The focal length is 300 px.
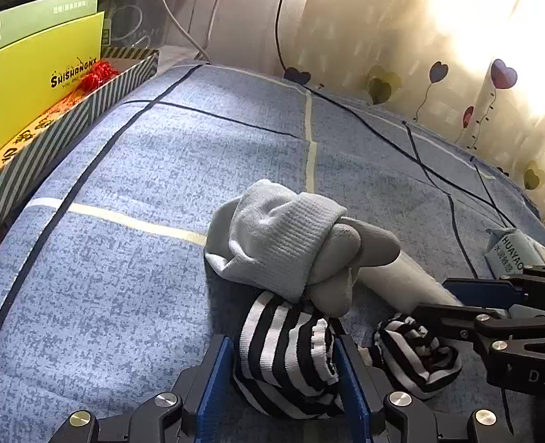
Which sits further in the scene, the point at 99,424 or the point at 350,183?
the point at 350,183

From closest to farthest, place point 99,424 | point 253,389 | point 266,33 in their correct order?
point 99,424 → point 253,389 → point 266,33

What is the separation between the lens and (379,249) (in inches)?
5.24

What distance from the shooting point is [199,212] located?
186mm

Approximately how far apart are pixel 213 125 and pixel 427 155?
1.041ft

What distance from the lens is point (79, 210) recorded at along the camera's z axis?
0.510ft

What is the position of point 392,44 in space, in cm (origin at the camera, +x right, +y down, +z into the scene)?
(19.1, -30.3, 40.0)

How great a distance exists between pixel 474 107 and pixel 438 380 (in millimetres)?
566

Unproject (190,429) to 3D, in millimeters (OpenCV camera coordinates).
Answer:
(-23, 56, 64)

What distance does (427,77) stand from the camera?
42.7cm

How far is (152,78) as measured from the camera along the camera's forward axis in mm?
336

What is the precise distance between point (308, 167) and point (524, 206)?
18.21 inches

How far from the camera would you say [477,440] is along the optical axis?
0.04 m

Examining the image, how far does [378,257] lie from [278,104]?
0.901 feet

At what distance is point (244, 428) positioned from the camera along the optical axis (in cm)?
10.5

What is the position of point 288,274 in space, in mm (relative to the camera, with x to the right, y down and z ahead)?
(7, 23, 129)

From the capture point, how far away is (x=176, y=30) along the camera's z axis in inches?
18.65

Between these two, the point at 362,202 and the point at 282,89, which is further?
the point at 282,89

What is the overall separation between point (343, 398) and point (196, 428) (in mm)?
52

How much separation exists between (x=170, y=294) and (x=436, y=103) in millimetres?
543

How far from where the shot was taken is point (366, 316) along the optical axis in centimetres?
16.6

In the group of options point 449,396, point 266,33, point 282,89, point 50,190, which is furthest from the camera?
point 266,33

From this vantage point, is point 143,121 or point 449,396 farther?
point 143,121
